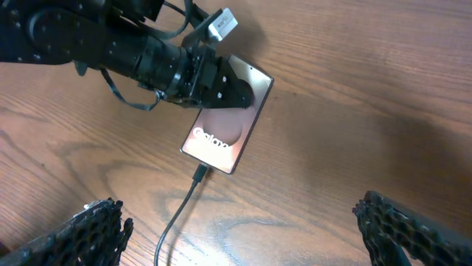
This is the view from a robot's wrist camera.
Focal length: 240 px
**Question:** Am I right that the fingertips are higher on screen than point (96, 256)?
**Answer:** Yes.

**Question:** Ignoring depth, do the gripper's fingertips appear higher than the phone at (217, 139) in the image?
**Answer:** No.

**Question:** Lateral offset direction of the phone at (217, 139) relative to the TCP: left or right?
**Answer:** Going by the photo, left.

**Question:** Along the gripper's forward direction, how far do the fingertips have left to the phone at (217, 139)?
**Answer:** Looks like 23.5 centimeters.

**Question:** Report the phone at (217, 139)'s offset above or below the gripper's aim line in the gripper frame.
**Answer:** Go 8.1 centimeters down.

